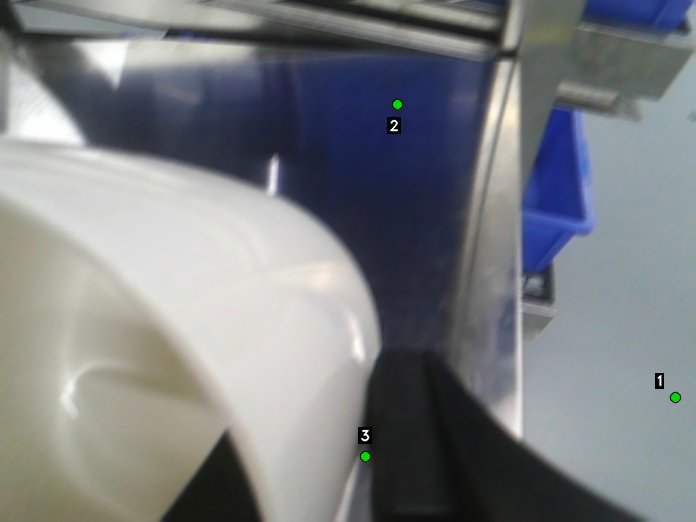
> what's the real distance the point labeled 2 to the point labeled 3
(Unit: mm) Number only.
426
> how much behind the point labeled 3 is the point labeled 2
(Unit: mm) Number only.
390
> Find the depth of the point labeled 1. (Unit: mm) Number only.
1177
